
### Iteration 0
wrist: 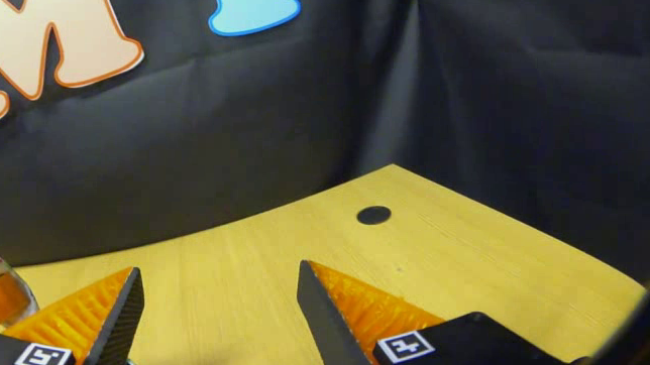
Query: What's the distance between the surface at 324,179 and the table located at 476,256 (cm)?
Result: 32.7

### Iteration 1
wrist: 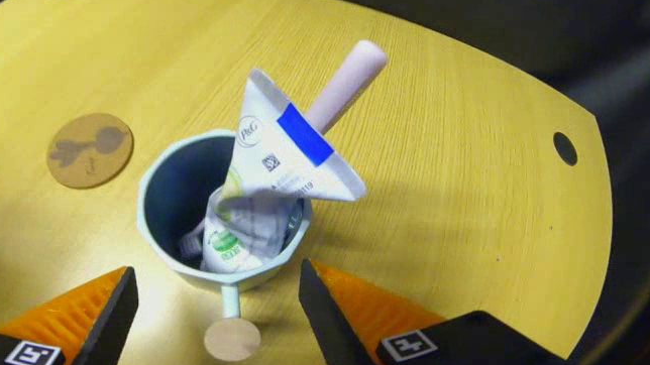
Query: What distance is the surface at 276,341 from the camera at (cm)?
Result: 18.8
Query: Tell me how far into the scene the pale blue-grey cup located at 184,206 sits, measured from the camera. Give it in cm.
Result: 16.8
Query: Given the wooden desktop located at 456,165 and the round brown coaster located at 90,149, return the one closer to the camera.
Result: round brown coaster

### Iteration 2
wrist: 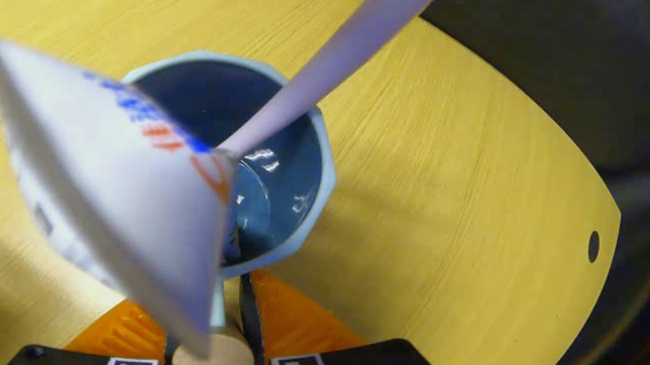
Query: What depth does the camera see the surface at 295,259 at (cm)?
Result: 22.5
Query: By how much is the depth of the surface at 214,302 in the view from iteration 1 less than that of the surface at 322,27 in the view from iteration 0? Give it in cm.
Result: 30.0
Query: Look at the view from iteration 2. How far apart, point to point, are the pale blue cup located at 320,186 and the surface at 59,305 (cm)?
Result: 21.6
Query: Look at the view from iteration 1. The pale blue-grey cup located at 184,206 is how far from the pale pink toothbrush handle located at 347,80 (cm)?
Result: 12.1
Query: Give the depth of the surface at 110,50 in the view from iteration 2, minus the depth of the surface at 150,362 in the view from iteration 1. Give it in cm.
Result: 7.2
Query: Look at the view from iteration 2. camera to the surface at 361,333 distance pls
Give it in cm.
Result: 22.0
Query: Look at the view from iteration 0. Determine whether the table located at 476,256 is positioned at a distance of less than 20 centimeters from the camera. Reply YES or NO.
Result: NO
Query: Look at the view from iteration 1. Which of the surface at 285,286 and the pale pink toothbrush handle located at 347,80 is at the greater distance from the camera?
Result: surface at 285,286
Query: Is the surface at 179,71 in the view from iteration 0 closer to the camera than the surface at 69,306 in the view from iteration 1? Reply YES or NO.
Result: NO
